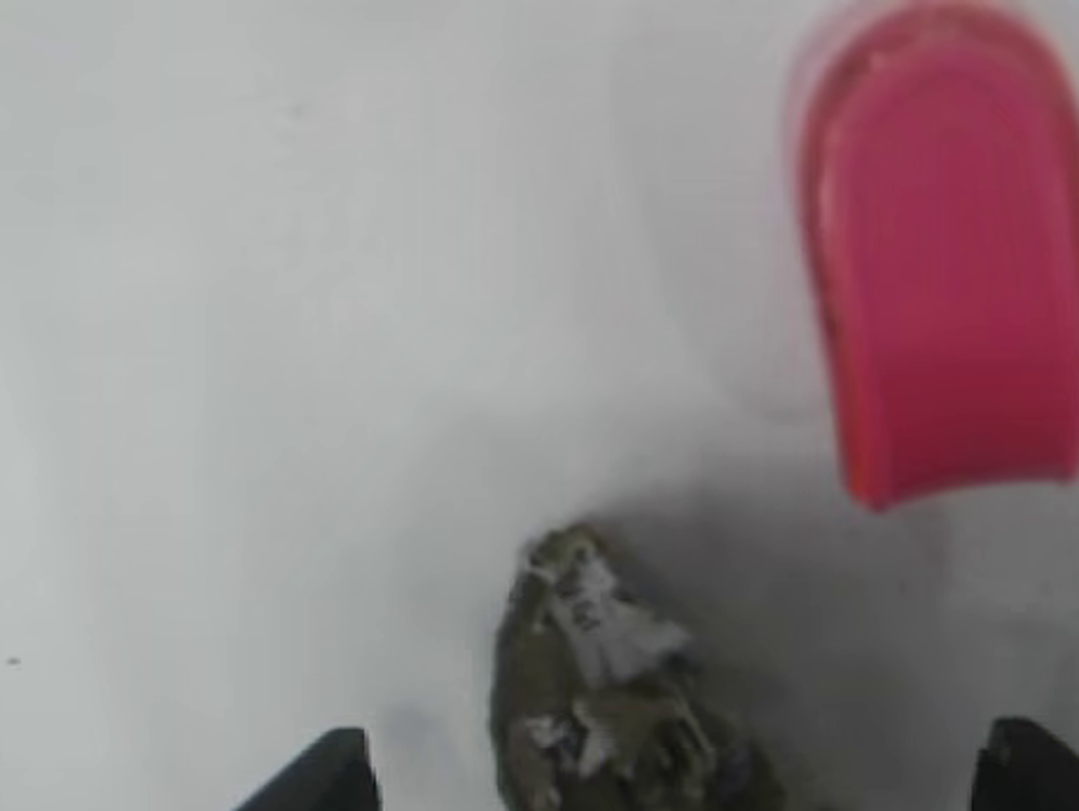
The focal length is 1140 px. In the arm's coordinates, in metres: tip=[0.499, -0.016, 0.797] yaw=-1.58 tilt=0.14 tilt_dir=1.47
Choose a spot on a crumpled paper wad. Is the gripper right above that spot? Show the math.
Crumpled paper wad: at (627, 760)
Going straight down, the gripper lands at: (668, 756)
Offset right in the picture ~ -0.003 m
Offset up in the picture ~ 0.007 m
Picture right, in the arm's axes = (cos(yaw), sin(yaw)) = (cos(-1.58), sin(-1.58)) = (-0.009, -1.000)
Picture up, in the arm's axes = (-sin(yaw), cos(yaw)) = (1.000, -0.009)
Move = offset right * picture right + offset up * picture up = -0.003 * (-0.009, -1.000) + 0.007 * (1.000, -0.009) = (0.007, 0.003) m
Goal = tip + move = (0.499, -0.016) + (0.007, 0.003) = (0.506, -0.013) m
Length of the move = sqrt(0.007**2 + 0.003**2) = 0.008 m
Lined up (within 0.02 m)? 0.008 < 0.02, so yes
